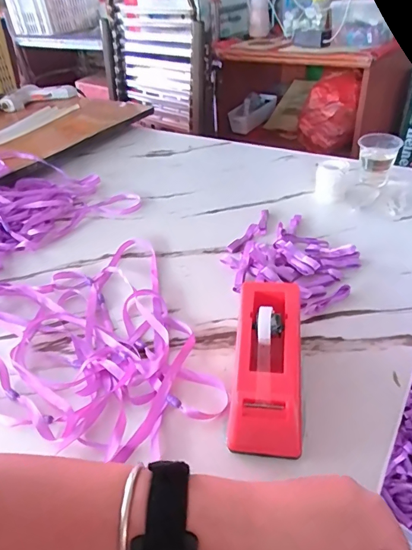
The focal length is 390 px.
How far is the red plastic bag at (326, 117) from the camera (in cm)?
142.0
